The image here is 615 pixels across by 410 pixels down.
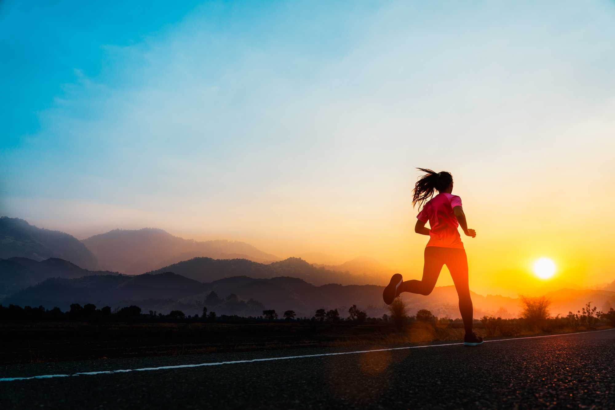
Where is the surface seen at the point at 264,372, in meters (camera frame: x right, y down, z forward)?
(-0.30, 1.19, 2.72)

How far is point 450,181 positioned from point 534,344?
252 cm

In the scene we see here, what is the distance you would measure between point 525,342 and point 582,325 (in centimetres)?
1706

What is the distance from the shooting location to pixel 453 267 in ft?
17.3

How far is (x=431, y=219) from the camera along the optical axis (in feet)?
18.2

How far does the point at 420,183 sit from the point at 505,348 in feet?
8.45

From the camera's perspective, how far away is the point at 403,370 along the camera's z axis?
275 cm

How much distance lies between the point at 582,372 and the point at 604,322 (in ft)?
97.1

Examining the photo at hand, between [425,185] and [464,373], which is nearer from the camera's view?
[464,373]

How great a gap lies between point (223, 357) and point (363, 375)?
6.23 feet

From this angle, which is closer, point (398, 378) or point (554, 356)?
point (398, 378)

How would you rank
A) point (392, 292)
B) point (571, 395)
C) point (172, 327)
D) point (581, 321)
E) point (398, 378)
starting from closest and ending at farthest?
point (571, 395) < point (398, 378) < point (392, 292) < point (581, 321) < point (172, 327)

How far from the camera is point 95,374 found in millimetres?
2699

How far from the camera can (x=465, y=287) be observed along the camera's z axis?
525 cm

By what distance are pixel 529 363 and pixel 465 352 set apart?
1.00 metres

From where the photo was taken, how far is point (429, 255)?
5344 mm

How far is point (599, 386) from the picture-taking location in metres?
2.16

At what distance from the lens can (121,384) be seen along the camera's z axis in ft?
7.44

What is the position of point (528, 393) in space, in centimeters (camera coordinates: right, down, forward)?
(113, 96, 196)

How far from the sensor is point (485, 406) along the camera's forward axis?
67.2 inches

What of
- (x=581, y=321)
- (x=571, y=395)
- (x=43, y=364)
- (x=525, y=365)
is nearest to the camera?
(x=571, y=395)

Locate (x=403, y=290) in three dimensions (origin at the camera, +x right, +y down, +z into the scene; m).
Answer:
(1.39, 1.23, 5.55)

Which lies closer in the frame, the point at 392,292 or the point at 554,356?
the point at 554,356
